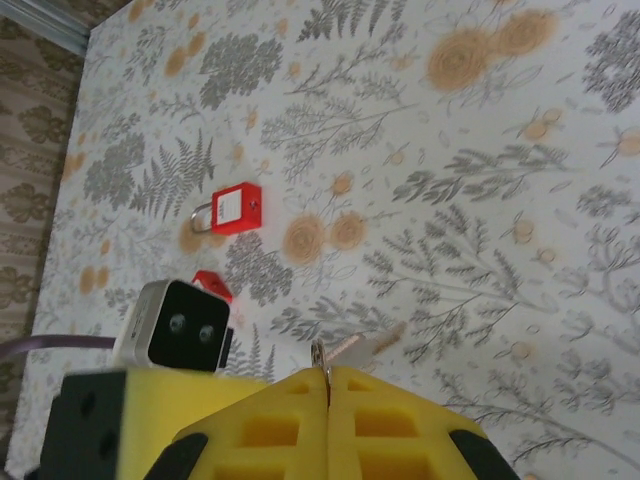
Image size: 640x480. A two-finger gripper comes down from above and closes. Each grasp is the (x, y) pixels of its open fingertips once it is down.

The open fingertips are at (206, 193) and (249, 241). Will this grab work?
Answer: No

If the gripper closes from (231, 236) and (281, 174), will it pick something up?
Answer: No

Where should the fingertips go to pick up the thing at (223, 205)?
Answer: [[230, 257], [256, 163]]

